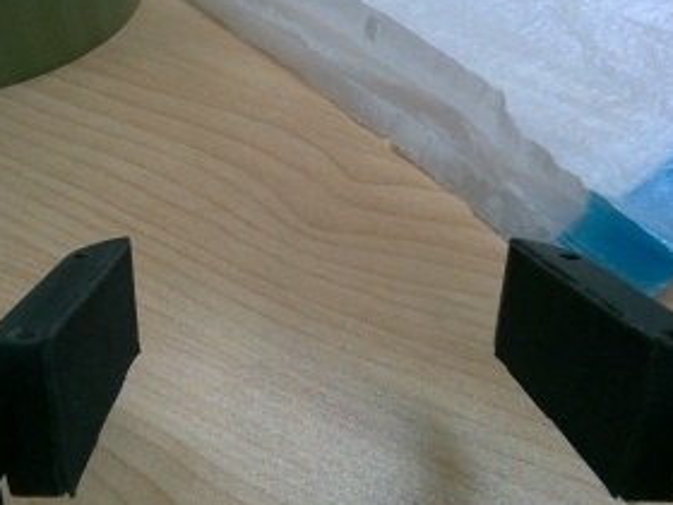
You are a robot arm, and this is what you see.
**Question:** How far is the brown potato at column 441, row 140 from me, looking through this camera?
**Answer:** I don't see the brown potato anywhere in the frame.

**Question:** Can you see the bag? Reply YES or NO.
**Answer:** YES

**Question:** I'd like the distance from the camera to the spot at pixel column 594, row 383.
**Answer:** I'd say 3.2 inches.

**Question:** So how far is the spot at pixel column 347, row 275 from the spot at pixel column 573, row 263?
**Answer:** I get 2.7 inches.

